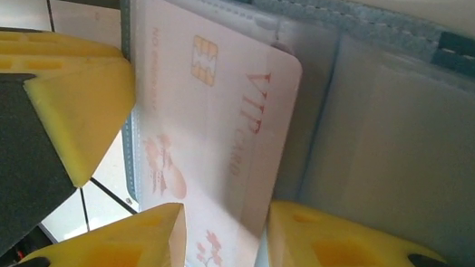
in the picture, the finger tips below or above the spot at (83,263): Above.
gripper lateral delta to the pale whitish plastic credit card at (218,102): Left 0.2 cm.
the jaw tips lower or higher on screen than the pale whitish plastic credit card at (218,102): Lower.
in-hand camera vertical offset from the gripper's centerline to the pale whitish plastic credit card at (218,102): Up 2.7 cm.
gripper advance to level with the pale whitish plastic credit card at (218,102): 1.4 cm.
